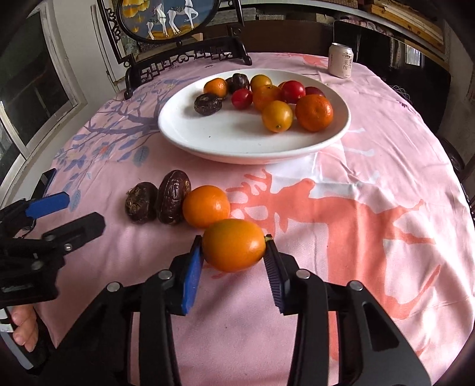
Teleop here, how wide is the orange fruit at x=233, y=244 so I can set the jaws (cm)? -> around 3.8 centimetres
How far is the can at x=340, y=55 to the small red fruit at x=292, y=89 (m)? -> around 0.292 metres
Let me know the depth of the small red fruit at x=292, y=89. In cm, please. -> around 18.9 centimetres
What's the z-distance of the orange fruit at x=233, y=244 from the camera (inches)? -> around 4.0 inches
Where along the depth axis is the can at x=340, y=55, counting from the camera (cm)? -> around 28.8 centimetres
